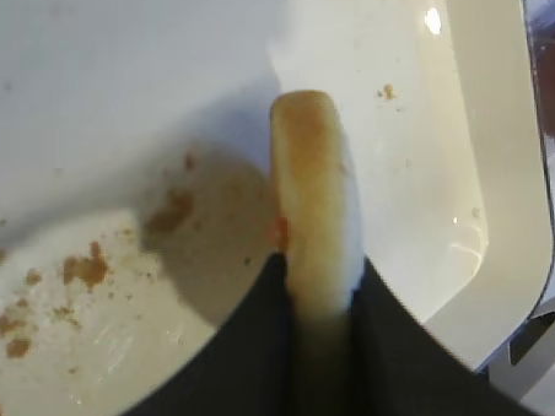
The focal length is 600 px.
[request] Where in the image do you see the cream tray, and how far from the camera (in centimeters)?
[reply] (104, 65), 14.2cm
